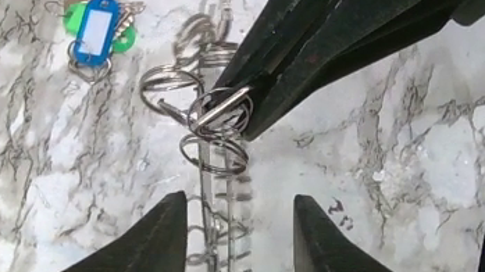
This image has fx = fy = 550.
Prompt: Based on the image, should the gripper go right or left to steer clear of the keys located at 95,32?
Response: right

Prompt: Hey, if I nudge the gripper 10cm forward, are the fingertips going to end up short of the keys located at 95,32? (Y/N)
Response: Y

